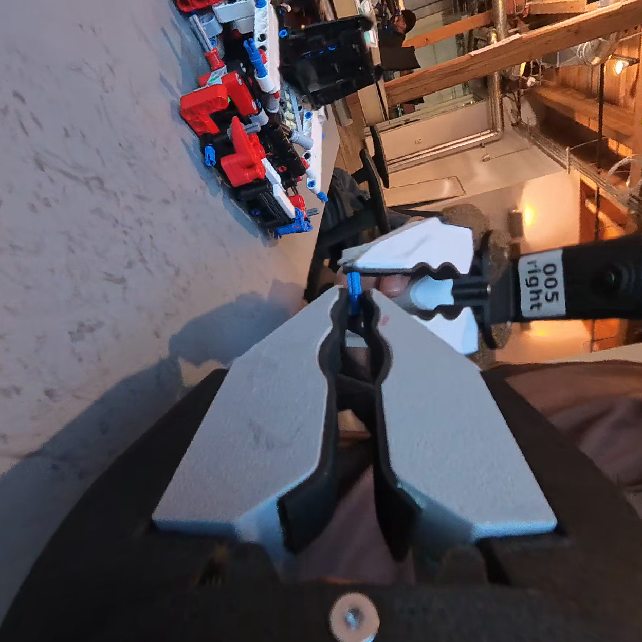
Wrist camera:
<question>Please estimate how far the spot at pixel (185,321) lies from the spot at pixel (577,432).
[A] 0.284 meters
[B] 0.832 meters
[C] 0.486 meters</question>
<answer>A</answer>
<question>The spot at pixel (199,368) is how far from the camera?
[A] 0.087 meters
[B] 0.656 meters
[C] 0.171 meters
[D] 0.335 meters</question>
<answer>C</answer>
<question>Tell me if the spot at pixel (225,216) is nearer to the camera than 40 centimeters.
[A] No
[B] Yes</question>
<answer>B</answer>
